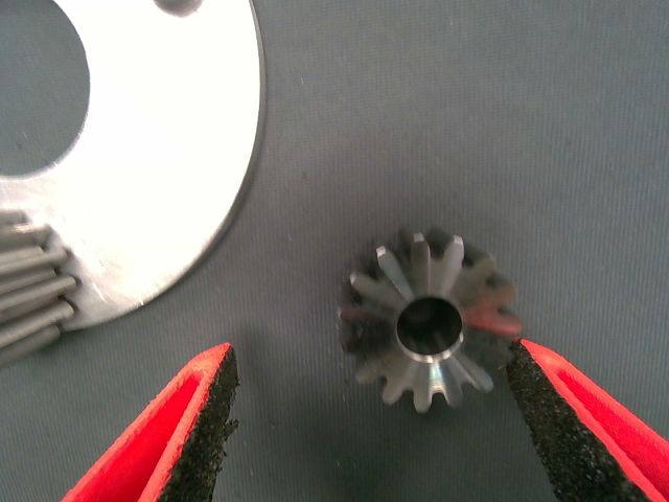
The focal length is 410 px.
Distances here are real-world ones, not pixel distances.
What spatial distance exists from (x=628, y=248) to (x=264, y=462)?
0.126m

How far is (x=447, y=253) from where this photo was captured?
0.090m

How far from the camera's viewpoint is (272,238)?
115 mm

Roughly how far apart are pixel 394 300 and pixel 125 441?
0.190ft

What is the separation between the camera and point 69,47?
0.110m

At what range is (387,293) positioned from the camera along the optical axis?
0.091 metres

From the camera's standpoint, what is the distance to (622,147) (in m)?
0.108

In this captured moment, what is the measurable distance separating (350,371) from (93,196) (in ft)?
0.293

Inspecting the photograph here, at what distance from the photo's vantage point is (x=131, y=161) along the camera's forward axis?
110 millimetres

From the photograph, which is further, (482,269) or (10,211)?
(10,211)

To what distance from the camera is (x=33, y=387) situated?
0.126m

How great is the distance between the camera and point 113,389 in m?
0.124

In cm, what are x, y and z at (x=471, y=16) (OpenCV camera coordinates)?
(3.5, -6.4, 10.5)

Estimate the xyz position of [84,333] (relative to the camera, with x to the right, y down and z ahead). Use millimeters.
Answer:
(-77, 23, 122)

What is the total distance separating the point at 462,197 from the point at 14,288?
0.117m

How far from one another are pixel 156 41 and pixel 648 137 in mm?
134

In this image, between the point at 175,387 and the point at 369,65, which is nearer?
the point at 175,387

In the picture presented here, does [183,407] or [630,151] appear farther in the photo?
[630,151]

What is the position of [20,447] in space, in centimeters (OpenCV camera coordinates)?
(-10.3, 6.1, 13.0)

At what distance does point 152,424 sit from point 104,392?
6.8cm

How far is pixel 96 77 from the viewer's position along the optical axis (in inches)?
4.20
